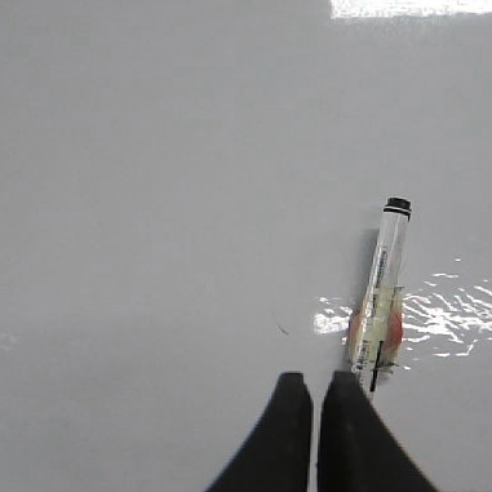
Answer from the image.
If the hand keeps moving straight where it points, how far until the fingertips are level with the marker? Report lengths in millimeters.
In the pointing direction, the distance still to close between the jaws and the marker is 210 mm.
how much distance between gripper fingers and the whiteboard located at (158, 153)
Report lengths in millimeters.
Measured at the fingertips, my distance to the whiteboard is 289 mm.
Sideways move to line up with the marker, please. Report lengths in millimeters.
Lining my fingers up with the marker takes a sideways move of 35 mm right.
